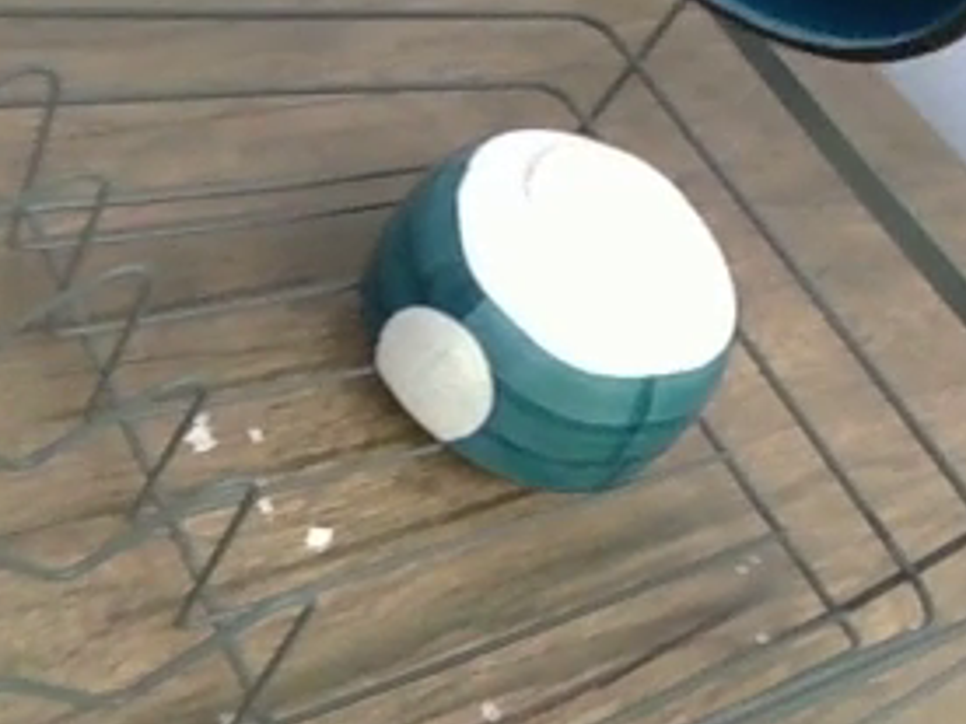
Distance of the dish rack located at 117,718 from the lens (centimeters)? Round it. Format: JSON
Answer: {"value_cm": 33}
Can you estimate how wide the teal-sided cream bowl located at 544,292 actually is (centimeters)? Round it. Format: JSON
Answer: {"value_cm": 10}
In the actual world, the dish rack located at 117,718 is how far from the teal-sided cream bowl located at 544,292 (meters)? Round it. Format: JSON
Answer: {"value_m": 0.16}
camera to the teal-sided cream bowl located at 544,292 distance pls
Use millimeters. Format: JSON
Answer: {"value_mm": 377}
